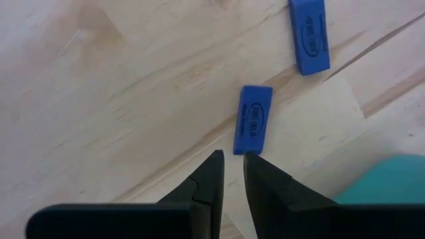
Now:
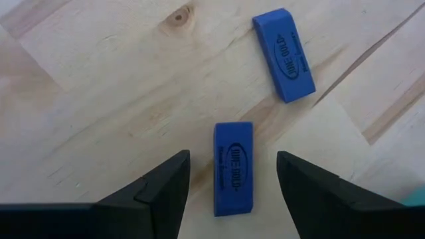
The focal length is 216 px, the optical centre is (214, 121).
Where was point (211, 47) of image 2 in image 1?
[249, 20]
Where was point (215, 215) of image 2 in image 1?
[233, 153]
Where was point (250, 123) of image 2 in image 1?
[271, 88]
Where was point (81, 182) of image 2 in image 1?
[138, 118]
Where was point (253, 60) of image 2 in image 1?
[282, 35]
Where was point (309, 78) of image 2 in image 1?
[327, 57]
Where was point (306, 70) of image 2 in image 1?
[325, 50]
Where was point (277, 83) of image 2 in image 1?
[298, 58]
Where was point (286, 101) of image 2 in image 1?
[303, 74]
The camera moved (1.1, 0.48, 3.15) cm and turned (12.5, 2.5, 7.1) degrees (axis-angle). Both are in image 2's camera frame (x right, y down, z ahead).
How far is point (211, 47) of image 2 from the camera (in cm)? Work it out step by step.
Match in image 1: (249, 20)
Lens distortion: small
Without the rotation = (249, 20) rotated by (-12.5, -2.5, -7.1) degrees = (228, 70)
Shift in y = 70 - 47 = 23 px
Pixels from centre = 70 - 121 = -51 px
Depth = (focal length * move down - pixels from centre * move ahead) / shift = (216 * 0.48 - (-51) * 3.15) / 23 = (103.68 - (-160.65)) / 23 = 264.33 / 23 = 11.5 cm
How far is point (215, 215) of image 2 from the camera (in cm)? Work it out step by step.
Match in image 1: (233, 153)
Lens distortion: small
Without the rotation = (233, 153) rotated by (-12.5, -2.5, -7.1) degrees = (231, 201)
Shift in x = 231 - 215 = 16 px
Pixels from centre = 231 - 214 = 17 px
Depth = (focal length * move right - pixels from centre * move ahead) / shift = (216 * 1.1 - 17 * 3.15) / 16 = (237.6 - 53.55) / 16 = 184.05 / 16 = 11.5 cm
